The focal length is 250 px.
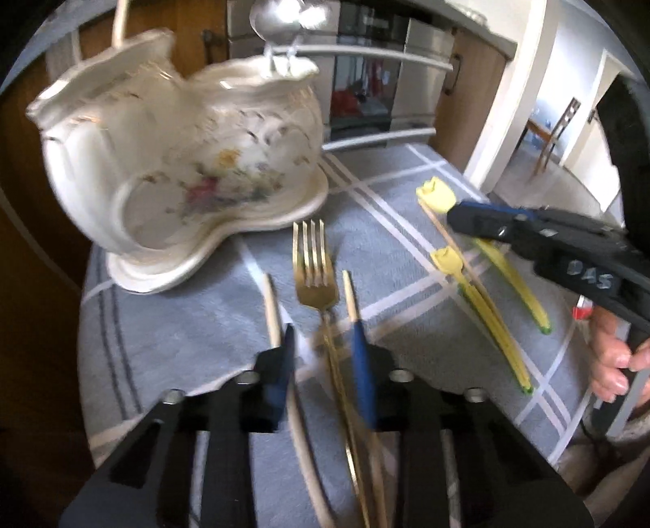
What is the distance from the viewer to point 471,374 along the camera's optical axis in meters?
0.136

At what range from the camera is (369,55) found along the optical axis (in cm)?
33.9

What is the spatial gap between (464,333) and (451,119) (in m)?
0.832

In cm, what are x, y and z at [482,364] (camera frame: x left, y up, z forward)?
(-10.9, -6.7, 13.9)

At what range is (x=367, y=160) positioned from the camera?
0.854 feet

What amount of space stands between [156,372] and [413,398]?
0.146 m

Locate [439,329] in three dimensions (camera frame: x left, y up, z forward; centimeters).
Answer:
(-7.8, -4.1, 15.5)

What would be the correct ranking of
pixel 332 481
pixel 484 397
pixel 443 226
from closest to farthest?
pixel 484 397
pixel 332 481
pixel 443 226

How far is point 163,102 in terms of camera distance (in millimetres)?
74

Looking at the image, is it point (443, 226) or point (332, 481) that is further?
point (443, 226)

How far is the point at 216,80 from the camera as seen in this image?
11.7 centimetres

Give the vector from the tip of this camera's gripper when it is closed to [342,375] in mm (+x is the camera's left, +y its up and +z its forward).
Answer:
(-10, -27, 4)

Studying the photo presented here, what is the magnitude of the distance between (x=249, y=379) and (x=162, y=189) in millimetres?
93

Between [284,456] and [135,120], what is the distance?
17.4cm

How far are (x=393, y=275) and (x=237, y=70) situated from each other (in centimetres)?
18.7

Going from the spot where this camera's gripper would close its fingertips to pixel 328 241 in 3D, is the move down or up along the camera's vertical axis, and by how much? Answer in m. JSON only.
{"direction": "up", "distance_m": 0.055}

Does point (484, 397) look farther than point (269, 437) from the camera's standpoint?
No

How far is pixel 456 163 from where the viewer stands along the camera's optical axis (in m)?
0.933

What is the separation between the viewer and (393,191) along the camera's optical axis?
0.232 meters

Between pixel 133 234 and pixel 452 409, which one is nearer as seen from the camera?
pixel 452 409

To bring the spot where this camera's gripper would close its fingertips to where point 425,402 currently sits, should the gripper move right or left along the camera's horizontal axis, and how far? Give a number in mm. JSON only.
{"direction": "right", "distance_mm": 30}

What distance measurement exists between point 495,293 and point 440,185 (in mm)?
102

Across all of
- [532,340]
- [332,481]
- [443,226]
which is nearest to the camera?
[332,481]

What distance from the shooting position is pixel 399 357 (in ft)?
0.468

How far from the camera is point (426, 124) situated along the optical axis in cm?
63.2

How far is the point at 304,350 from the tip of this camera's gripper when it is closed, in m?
0.021

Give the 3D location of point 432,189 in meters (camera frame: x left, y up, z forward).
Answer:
(-0.070, 0.052, 0.149)
